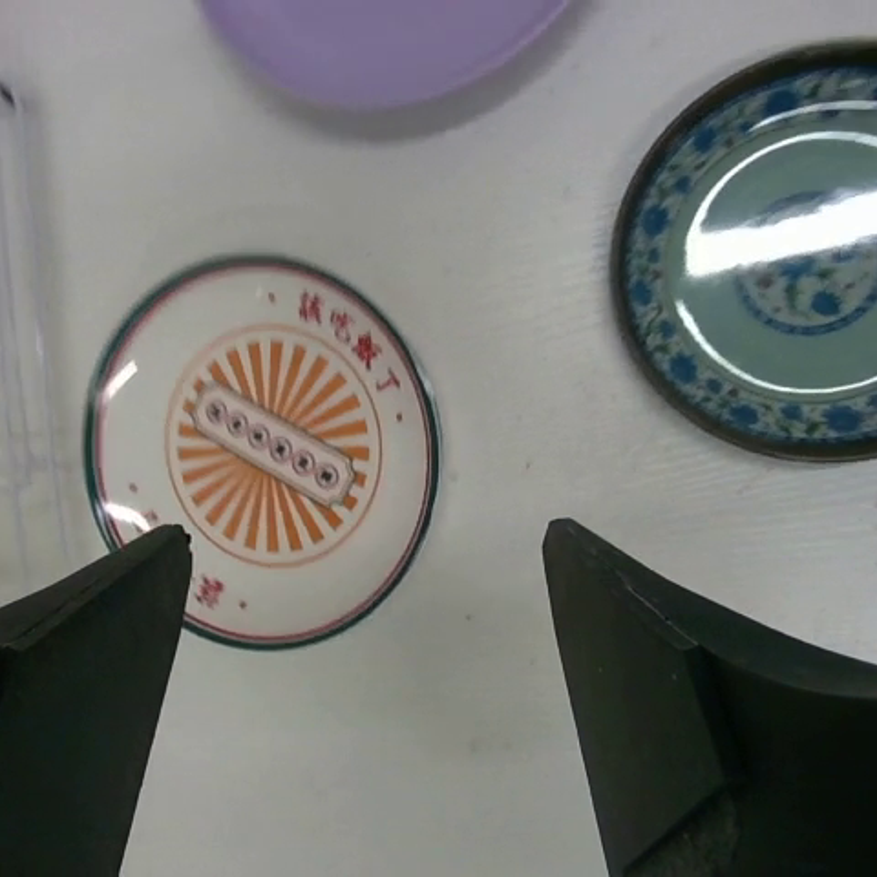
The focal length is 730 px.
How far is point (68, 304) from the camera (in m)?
0.378
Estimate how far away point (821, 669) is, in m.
0.072
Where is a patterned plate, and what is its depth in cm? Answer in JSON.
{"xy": [792, 273], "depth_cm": 27.4}
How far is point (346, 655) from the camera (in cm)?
34.2
